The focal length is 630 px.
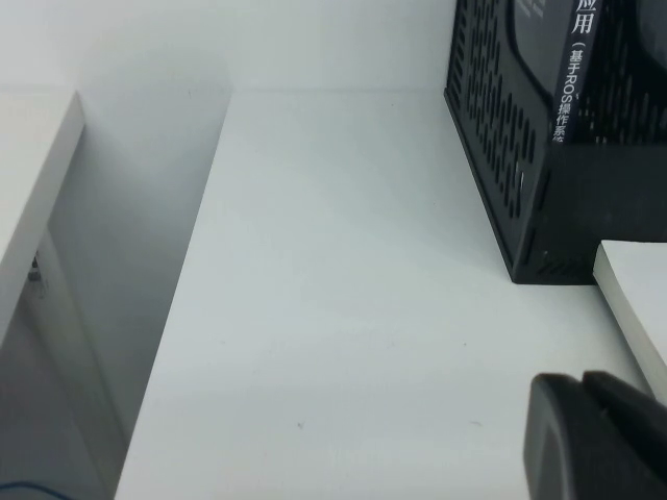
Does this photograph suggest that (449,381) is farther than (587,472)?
Yes

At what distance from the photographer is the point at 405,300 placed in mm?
372

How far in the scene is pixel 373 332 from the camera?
351mm

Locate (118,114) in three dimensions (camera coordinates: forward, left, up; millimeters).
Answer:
(573, 191, 131)

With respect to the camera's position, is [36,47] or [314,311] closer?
[314,311]

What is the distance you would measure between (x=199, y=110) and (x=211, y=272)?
0.243 m

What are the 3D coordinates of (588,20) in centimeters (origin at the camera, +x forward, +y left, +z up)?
(30.3, -12.3, 11.4)

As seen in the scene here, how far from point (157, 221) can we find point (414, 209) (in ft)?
1.024

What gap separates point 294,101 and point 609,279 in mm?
322

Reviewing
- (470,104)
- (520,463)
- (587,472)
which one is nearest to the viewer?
(587,472)

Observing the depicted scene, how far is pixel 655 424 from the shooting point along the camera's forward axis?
3.50 inches

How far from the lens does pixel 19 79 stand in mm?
548

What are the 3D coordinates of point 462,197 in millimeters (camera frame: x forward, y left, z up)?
(457, -96, 44)

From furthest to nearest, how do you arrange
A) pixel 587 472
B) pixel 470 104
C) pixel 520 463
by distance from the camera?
pixel 470 104, pixel 520 463, pixel 587 472

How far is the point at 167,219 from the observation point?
0.648m

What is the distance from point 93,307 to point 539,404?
0.676 meters

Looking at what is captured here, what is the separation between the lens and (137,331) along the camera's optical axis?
2.429ft

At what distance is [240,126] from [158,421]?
0.296m

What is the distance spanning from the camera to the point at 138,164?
606 mm

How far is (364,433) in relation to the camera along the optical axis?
0.300 metres

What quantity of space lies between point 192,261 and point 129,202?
10.54 inches

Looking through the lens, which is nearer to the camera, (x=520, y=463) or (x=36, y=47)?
(x=520, y=463)

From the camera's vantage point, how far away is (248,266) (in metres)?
0.393
